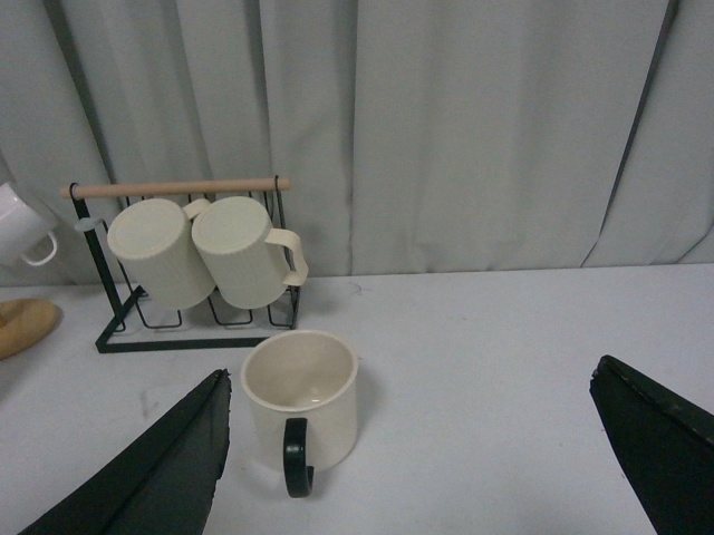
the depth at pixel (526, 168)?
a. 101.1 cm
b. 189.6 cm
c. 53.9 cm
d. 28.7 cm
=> c
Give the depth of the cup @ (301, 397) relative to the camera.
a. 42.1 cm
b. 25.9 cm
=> a
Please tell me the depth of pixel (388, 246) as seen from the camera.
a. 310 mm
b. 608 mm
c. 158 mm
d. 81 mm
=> b
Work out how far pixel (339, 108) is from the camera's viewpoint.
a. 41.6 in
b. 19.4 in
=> b
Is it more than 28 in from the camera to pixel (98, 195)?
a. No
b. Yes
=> a
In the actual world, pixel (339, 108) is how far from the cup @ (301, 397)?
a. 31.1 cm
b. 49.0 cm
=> a
